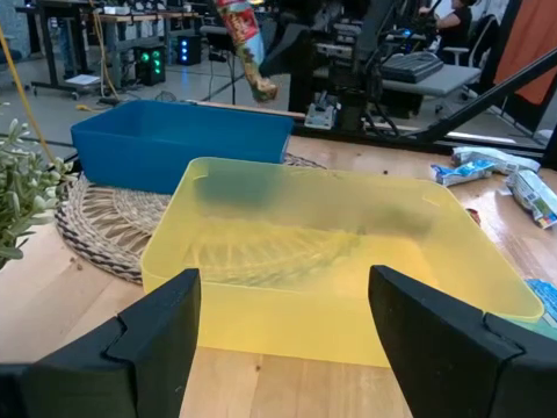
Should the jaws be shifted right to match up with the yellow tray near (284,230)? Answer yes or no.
Yes

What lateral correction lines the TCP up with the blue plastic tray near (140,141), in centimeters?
Left by 13.3 cm

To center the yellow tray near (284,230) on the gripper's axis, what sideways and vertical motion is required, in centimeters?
Right by 2.9 cm; down by 10.3 cm

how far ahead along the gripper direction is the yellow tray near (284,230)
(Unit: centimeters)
28.3 cm

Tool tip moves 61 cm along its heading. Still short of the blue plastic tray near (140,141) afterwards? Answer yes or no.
No

